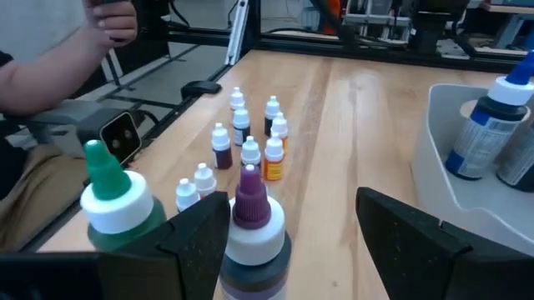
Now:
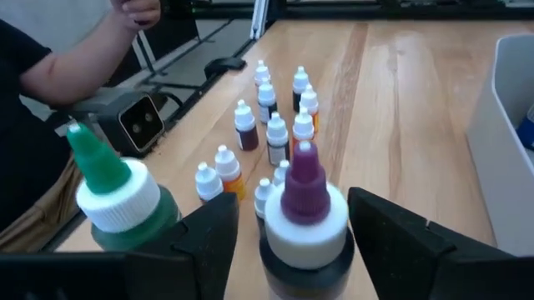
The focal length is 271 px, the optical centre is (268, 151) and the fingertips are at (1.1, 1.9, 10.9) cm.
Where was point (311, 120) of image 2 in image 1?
[281, 144]
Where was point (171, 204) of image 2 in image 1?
[161, 212]
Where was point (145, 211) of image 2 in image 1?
[141, 216]
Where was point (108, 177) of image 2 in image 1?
[112, 185]
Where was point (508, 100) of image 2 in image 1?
[440, 134]
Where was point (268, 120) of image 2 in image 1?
[242, 142]
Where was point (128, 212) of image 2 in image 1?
[126, 217]
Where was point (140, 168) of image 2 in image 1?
[140, 180]
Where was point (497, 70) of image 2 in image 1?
[431, 110]
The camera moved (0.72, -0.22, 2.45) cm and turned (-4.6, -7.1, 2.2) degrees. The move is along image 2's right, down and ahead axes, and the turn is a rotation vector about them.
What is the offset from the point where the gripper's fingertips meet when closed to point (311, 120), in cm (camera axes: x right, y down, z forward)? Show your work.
Match in image 1: (281, 144)
Lens distortion: small
Corrected for the turn = (281, 144) rotated by (4.6, 7.1, -2.2) degrees = (315, 121)
Shift in x = 315 - 311 = 4 px, too small to triangulate
Depth by eye ≈ 21.7 cm
Right of the camera = (x - centre x) * depth / focal length = (311 - 268) * 21.7 / 271 = 3.4 cm
Down from the camera = (y - centre y) * depth / focal length = (120 - 151) * 21.7 / 271 = -2.5 cm
Offset = (right, down, depth) - fingertips = (3.4, -2.5, 21.7) - (1.1, 1.9, 10.9) = (2.3, -4.4, 10.8) cm
Is that point where the fingertips would close? no
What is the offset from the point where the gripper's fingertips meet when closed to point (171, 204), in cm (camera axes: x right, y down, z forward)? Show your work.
Match in image 1: (161, 212)
Lens distortion: small
Corrected for the turn = (161, 212) rotated by (4.6, 7.1, -2.2) degrees = (201, 191)
Shift in x = 201 - 171 = 30 px
Pixels from centre = 201 - 268 = -67 px
Depth = (focal length * move right - pixels from centre * move ahead) / shift = (271 * 0.72 - (-67) * 2.45) / 30 = (195.12 - (-164.15)) / 30 = 359.27 / 30 = 12.0 cm
Right of the camera = (x - centre x) * depth / focal length = (171 - 268) * 12.0 / 271 = -4.3 cm
Down from the camera = (y - centre y) * depth / focal length = (204 - 151) * 12.0 / 271 = 2.3 cm
Offset = (right, down, depth) - fingertips = (-4.3, 2.3, 12.0) - (1.1, 1.9, 10.9) = (-5.4, 0.4, 1.1) cm
Is that point where the fingertips would close? no
